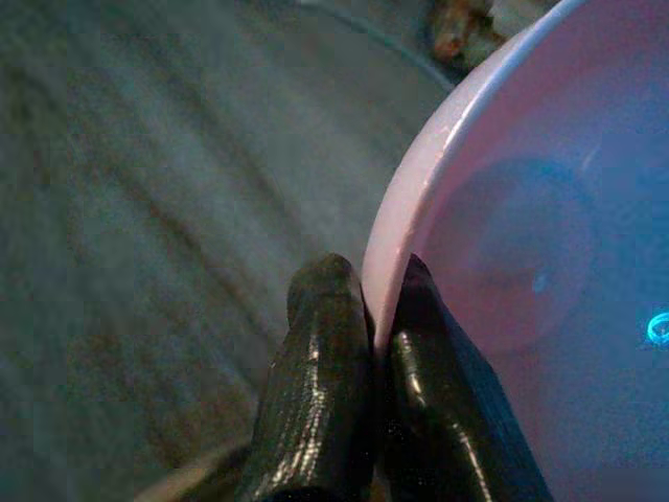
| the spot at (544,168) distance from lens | 120 mm |
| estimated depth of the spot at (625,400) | 141 mm |
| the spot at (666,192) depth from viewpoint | 123 mm |
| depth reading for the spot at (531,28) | 61 mm |
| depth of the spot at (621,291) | 138 mm |
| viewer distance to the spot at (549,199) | 125 mm |
